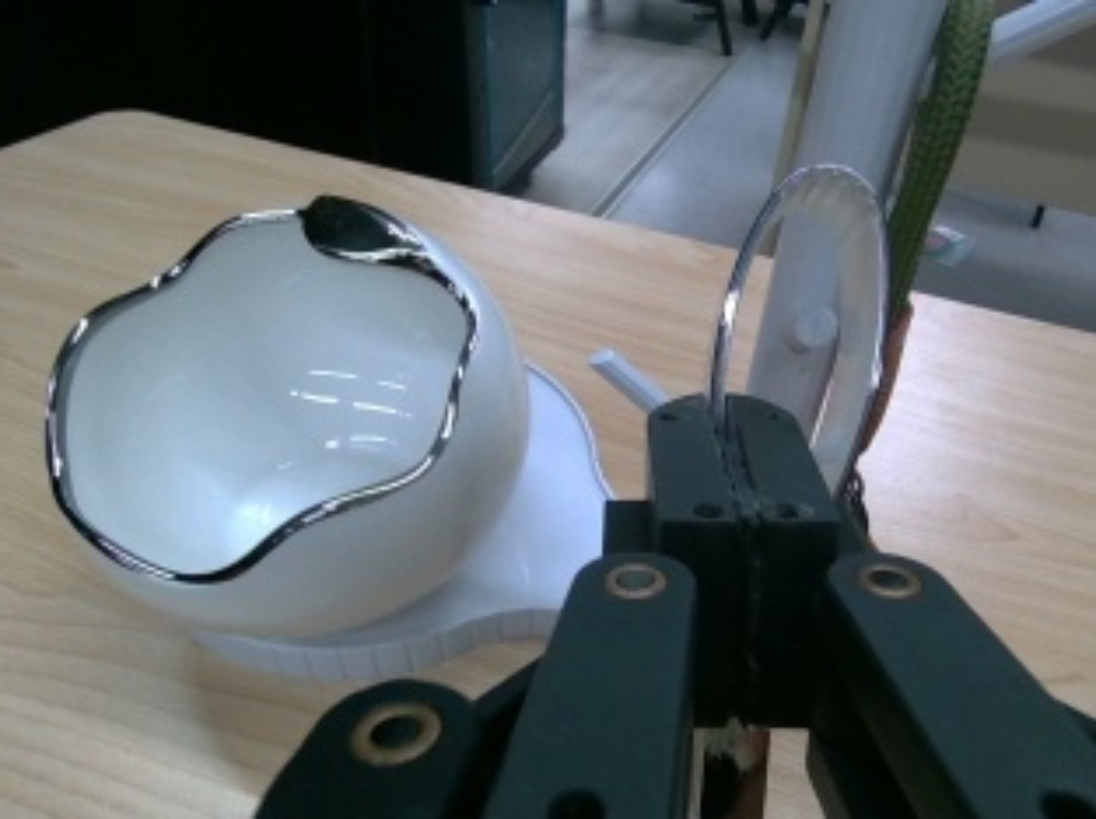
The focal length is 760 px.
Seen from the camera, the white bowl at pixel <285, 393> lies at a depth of 26.8cm.
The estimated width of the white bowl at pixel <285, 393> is 11.8cm.
